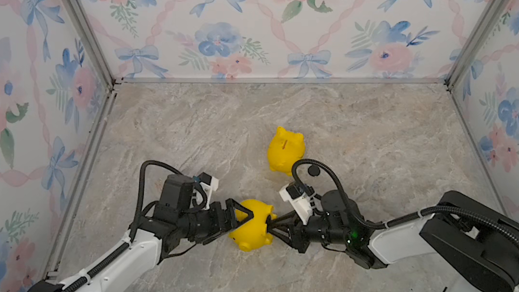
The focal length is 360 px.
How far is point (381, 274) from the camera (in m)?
0.84
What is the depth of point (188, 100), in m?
1.18
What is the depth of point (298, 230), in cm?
76.5
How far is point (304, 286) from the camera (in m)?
0.82
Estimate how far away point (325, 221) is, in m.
0.78
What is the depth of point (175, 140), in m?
1.08
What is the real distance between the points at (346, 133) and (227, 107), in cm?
38.5
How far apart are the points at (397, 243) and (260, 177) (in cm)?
45.4
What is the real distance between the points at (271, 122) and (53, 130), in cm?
60.5
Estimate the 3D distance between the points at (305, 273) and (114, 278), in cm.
48.7
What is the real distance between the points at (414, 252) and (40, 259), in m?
0.89
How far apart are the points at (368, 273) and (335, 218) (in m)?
0.23
